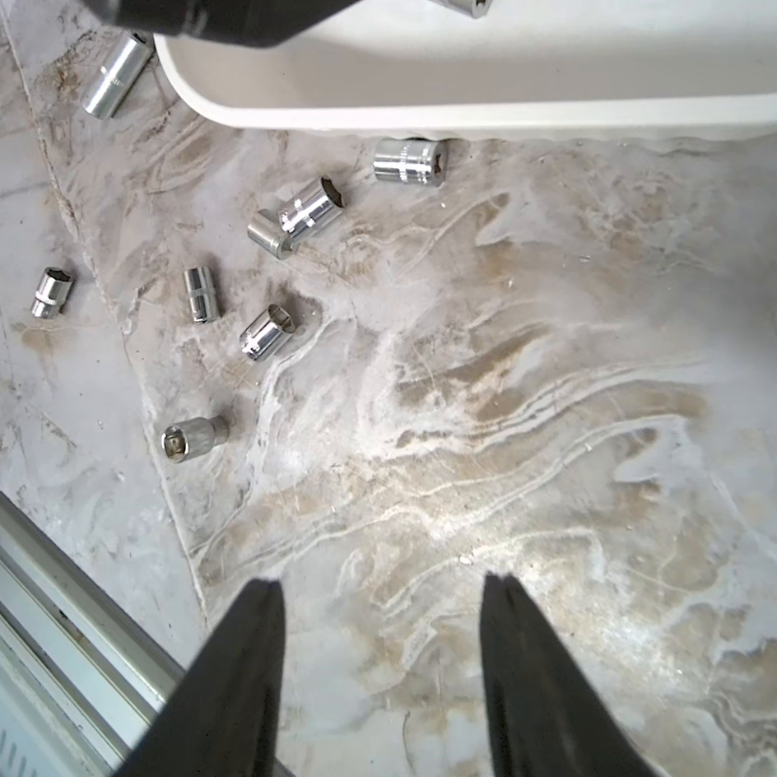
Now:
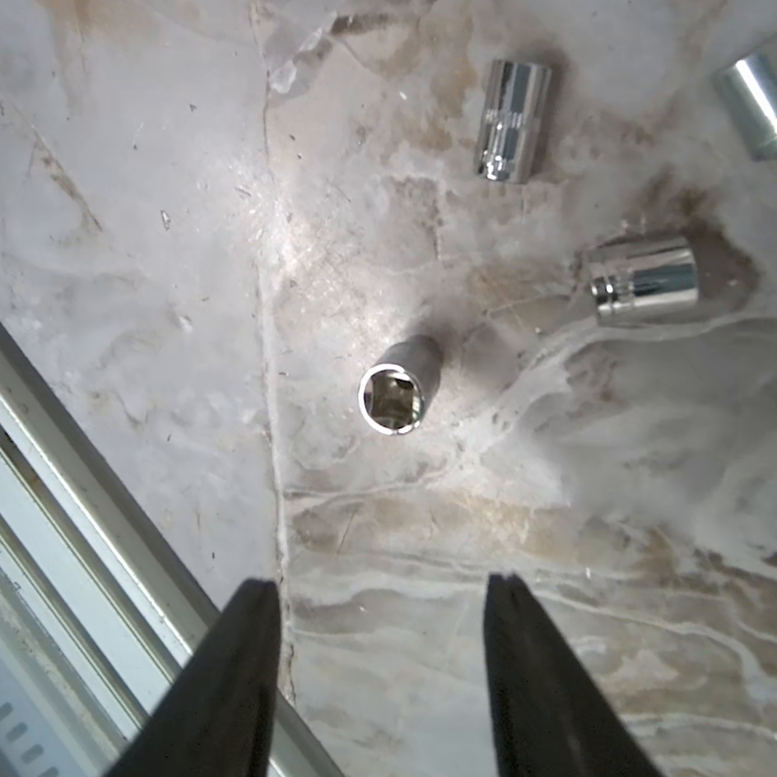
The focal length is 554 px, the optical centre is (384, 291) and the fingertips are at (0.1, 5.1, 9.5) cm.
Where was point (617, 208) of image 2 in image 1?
[261, 307]
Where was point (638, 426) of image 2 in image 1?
[314, 406]
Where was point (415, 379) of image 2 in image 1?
[204, 435]
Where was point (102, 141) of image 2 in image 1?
[68, 400]
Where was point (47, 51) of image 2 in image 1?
[39, 370]
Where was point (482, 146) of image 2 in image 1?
[197, 310]
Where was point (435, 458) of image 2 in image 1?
[244, 484]
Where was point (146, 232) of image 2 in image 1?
[94, 436]
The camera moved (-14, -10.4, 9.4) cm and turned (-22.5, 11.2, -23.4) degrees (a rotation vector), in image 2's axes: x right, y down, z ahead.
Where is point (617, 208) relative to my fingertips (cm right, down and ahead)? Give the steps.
Match in image 1: (261, 307)
Lens distortion: small
Corrected for the turn = (261, 307) rotated by (22.5, -11.2, 23.4) degrees = (179, -7)
Disparity in x = 179 − 617 = -438 px
Pixels from centre = 179 − 384 = -205 px
Depth = (focal length × move right − pixels from centre × move ahead) ÷ disparity = (554 × (-14) − (-205) × 9.4) ÷ (-438) = (-7756 − (-1927)) ÷ (-438) = -5829 ÷ (-438) = 13.3 cm
Right of the camera ≈ 5.6 cm
Down from the camera ≈ -1.8 cm
From the fingertips = (right, down, depth) − fingertips = (5.6, -1.8, 13.3) − (0.1, 5.1, 9.5) = (5.5, -6.9, 3.8) cm
Would the fingertips close on that exact spot? no
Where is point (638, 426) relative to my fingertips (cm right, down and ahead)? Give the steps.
Match in image 1: (314, 406)
Lens distortion: small
Corrected for the turn = (314, 406) rotated by (22.5, -11.2, 23.4) degrees = (203, 128)
Disparity in x = 203 − 638 = -435 px
Pixels from centre = 203 − 384 = -181 px
Depth = (focal length × move right − pixels from centre × move ahead) ÷ disparity = (554 × (-14) − (-181) × 9.4) ÷ (-435) = (-7756 − (-1701.4)) ÷ (-435) = -6054.6 ÷ (-435) = 13.9 cm
Right of the camera ≈ 6.4 cm
Down from the camera ≈ 3.2 cm
From the fingertips = (right, down, depth) − fingertips = (6.4, 3.2, 13.9) − (0.1, 5.1, 9.5) = (6.3, -1.9, 4.4) cm
Would the fingertips close on that exact spot? no
